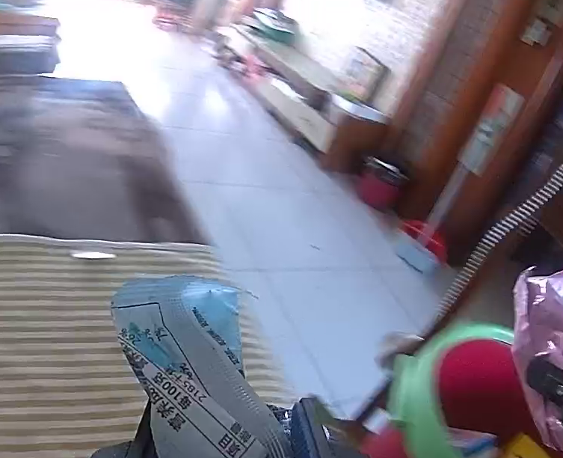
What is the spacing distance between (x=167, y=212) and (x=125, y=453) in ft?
1.227

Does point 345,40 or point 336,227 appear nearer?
point 336,227

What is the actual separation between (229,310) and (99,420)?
0.190m

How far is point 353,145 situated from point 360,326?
1333 mm

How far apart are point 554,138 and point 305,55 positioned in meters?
2.002

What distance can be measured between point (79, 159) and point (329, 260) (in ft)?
4.974

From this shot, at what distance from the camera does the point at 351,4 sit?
2996 millimetres

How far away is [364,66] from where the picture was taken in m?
2.871

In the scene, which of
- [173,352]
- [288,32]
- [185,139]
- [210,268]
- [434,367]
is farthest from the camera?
[288,32]

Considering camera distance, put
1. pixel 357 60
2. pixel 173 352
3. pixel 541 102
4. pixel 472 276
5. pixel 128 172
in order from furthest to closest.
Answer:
pixel 357 60 > pixel 541 102 > pixel 472 276 > pixel 128 172 > pixel 173 352

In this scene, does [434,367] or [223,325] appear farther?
[434,367]

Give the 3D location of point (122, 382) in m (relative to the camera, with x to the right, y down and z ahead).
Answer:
(-0.101, 0.096, 0.269)

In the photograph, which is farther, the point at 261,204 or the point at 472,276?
the point at 261,204

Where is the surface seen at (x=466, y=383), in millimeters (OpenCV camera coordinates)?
(188, 146, 415)

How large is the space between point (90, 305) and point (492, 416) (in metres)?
0.406

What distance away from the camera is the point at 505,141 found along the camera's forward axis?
79.70 inches

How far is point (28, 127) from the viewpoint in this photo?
1.623 feet

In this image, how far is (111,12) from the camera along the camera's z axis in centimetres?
424.7

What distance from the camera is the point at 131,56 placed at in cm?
329.1

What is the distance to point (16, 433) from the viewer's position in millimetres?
210

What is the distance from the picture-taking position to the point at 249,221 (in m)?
1.929

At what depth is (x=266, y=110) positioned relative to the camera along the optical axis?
319.4 cm

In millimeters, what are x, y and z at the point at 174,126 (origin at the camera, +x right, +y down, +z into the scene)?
(-569, -569, 2441)
